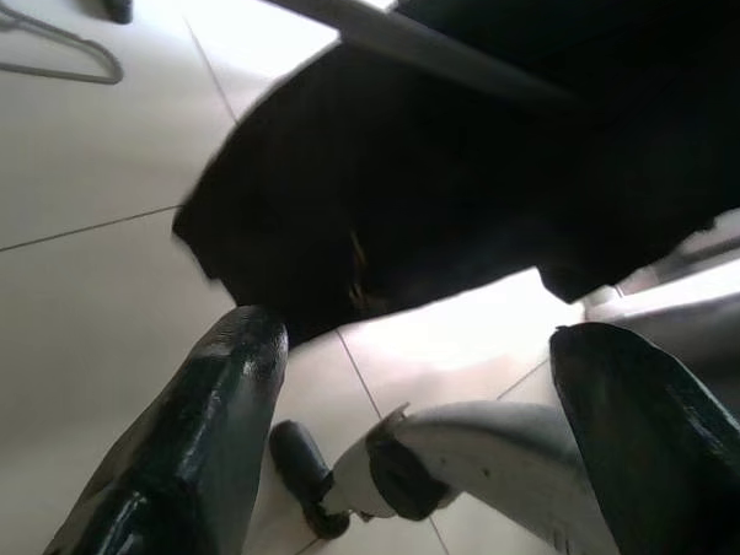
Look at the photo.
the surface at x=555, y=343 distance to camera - 0.105 m
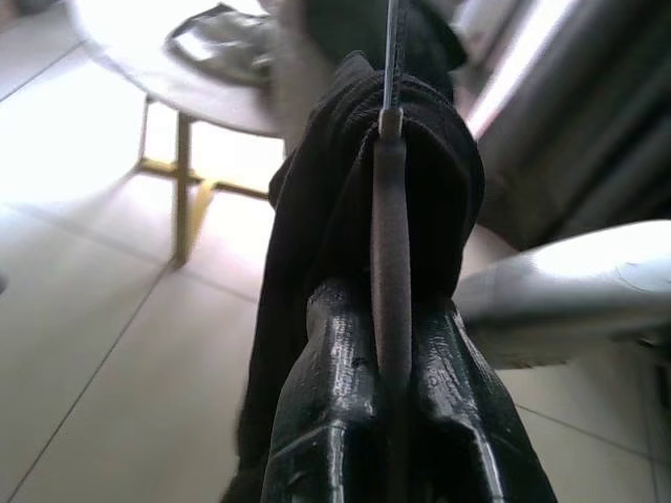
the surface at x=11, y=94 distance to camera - 1.024 m
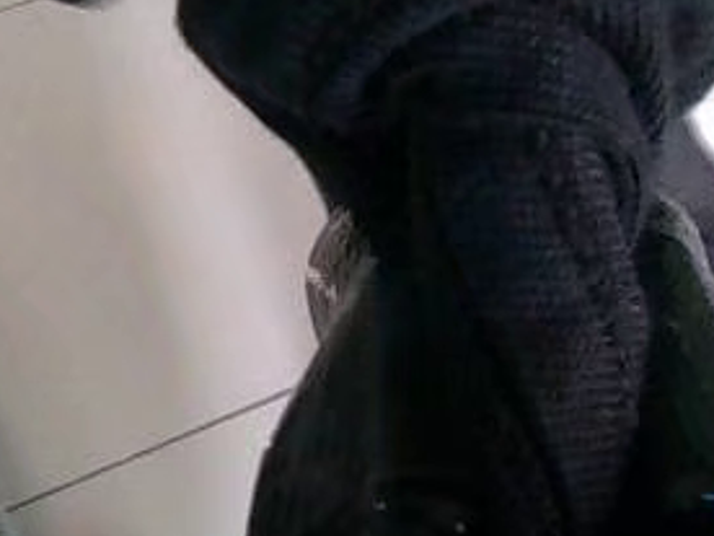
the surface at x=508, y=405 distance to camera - 0.060 m
